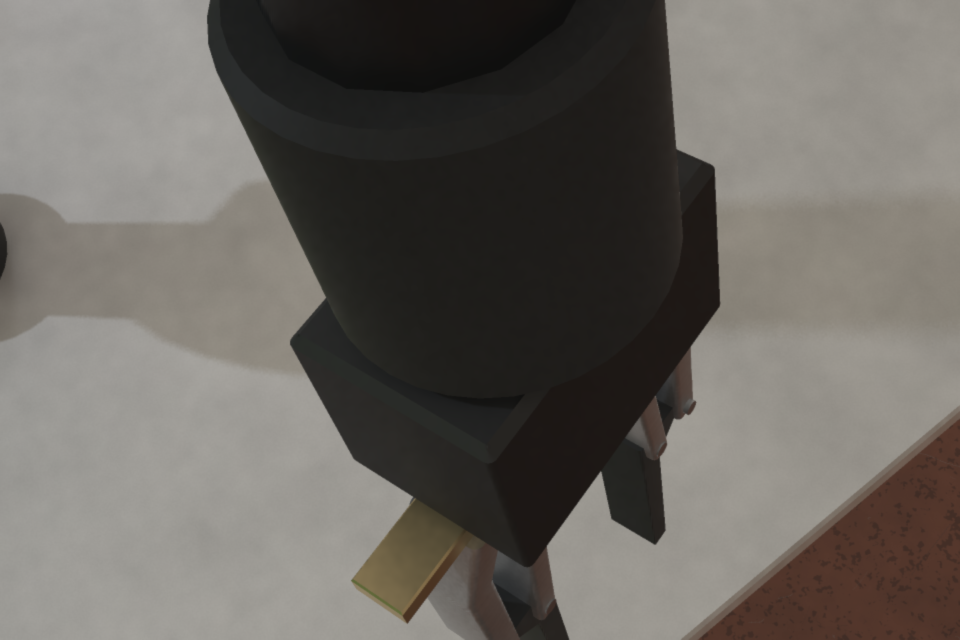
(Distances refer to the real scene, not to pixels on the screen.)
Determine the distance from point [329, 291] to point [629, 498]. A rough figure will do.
19 cm.
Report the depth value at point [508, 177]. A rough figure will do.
19 cm.
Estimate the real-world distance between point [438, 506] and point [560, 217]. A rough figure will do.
10 cm.
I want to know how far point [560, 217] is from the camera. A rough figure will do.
21 cm.
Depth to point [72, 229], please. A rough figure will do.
71 cm.
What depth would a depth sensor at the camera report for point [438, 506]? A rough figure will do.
29 cm.
